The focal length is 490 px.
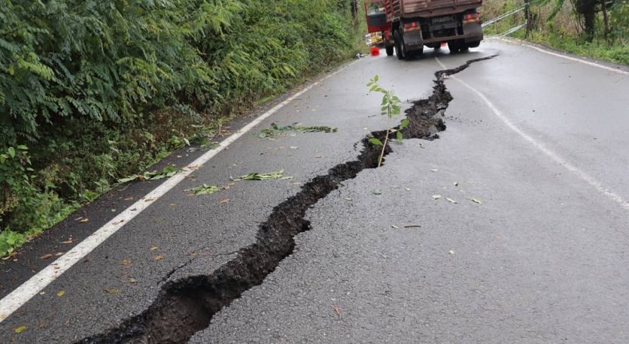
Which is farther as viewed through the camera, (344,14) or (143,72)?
(344,14)

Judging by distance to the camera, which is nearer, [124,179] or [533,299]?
[533,299]

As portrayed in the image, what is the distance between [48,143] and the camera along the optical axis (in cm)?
534

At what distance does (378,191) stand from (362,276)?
1516 millimetres

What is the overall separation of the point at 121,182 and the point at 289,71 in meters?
7.51

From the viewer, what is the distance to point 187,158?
586cm

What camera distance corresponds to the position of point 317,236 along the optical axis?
341cm

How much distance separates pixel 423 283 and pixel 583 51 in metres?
13.9

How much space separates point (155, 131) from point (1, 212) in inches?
107

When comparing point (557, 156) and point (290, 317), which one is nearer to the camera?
point (290, 317)

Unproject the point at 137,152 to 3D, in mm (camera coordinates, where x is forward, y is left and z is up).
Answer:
(6016, 2164, 244)

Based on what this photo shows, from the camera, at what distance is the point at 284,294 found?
8.76ft

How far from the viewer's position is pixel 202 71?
830cm

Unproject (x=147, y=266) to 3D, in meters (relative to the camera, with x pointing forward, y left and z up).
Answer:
(3.05, 1.03, -0.59)

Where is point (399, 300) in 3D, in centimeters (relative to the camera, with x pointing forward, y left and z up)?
(258, -45, -68)

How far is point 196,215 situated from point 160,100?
153 inches

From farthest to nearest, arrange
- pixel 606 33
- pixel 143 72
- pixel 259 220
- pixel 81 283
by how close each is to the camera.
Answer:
1. pixel 606 33
2. pixel 143 72
3. pixel 259 220
4. pixel 81 283

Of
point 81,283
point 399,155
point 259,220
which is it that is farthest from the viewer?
point 399,155

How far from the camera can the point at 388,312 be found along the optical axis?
97.4 inches

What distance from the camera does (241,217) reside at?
3.74 metres

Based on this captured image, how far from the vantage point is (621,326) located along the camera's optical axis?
7.59 feet

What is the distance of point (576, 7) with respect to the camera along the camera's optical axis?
15.4 meters

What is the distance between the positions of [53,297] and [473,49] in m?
18.5
